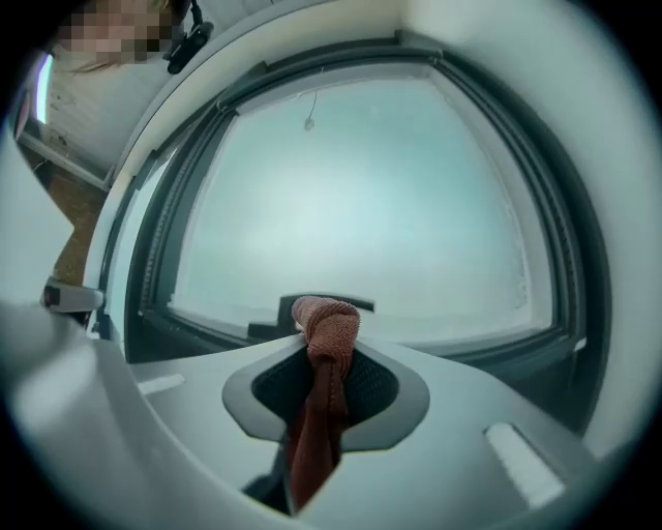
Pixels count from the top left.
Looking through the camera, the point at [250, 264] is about 265 mm away.
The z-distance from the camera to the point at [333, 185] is 264 mm.
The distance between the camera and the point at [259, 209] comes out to 293 mm.
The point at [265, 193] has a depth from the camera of 300 mm.
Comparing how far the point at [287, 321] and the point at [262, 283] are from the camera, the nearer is the point at [287, 321].
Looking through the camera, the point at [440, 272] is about 193 mm away.
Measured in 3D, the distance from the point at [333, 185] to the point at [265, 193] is 148 mm.
